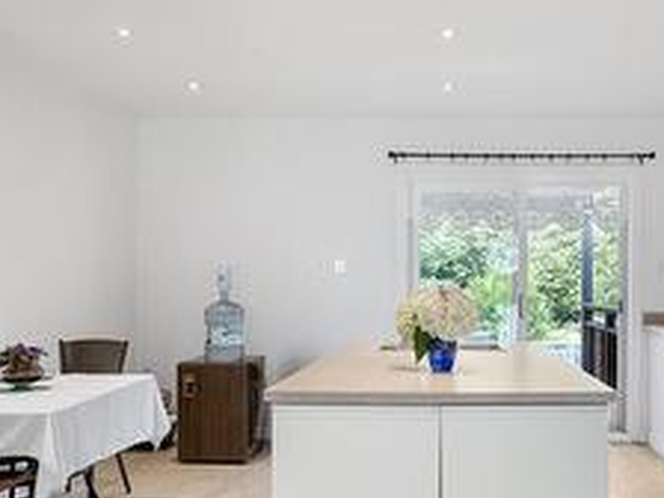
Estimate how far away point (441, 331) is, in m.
2.785
